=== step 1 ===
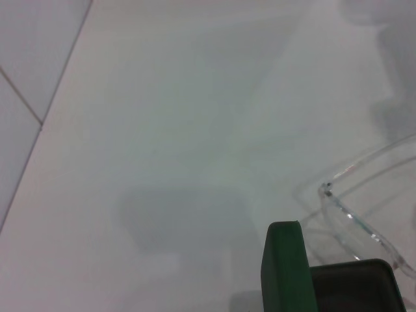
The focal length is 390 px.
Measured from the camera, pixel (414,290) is 27.5 cm away.
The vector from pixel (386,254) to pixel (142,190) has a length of 20.1 cm.
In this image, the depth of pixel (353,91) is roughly 37.8 cm.
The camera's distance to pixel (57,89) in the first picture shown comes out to 44.4 cm.
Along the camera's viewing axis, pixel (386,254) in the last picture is 28.6 cm out.
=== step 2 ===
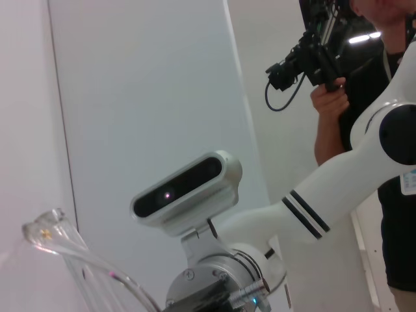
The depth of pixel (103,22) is 89.0 cm.
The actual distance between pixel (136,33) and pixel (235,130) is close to 31.3 cm.
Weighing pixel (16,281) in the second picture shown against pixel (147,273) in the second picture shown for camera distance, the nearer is pixel (16,281) in the second picture shown.
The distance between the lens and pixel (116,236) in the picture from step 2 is 80.0 cm.
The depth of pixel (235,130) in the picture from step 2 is 77.4 cm.
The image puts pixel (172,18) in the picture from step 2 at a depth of 84.6 cm.
